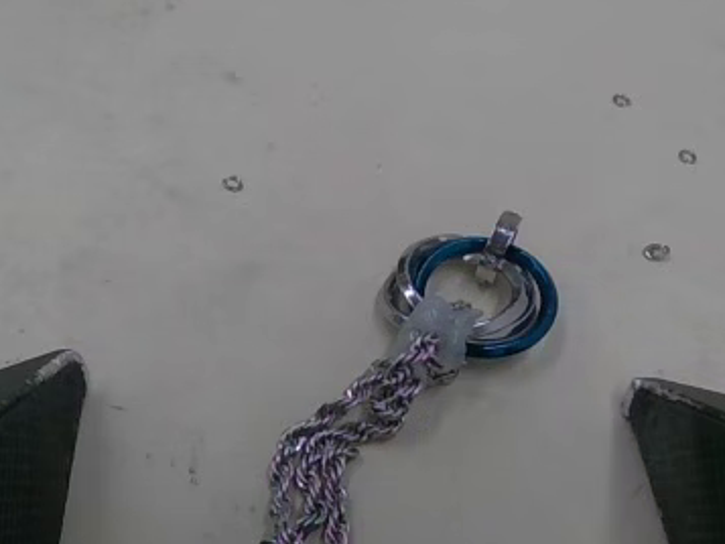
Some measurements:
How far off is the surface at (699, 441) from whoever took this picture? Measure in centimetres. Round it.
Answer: 9 centimetres
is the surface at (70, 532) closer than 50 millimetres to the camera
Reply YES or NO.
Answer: NO
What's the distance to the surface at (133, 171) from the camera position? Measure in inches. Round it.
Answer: 5 inches
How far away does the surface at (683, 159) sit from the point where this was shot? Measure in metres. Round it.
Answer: 0.15 metres
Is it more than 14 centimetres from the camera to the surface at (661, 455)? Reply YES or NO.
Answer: NO
